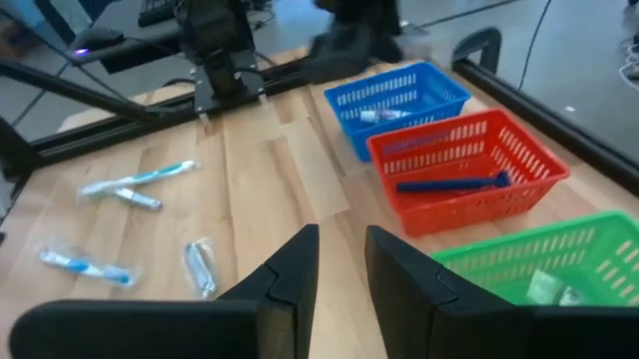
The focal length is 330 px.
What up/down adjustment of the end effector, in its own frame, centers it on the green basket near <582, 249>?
Down 8.4 centimetres

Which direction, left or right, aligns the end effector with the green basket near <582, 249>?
Right

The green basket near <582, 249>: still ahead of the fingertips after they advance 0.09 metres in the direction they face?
Yes

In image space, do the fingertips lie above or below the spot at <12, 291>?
Above

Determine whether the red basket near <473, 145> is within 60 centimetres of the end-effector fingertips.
Yes

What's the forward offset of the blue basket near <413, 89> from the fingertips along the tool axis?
38.9 centimetres

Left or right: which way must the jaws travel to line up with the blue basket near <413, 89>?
Right

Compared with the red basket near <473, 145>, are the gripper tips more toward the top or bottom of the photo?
Bottom

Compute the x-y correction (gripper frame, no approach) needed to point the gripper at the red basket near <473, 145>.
Right 16.7 centimetres, then down 3.4 centimetres

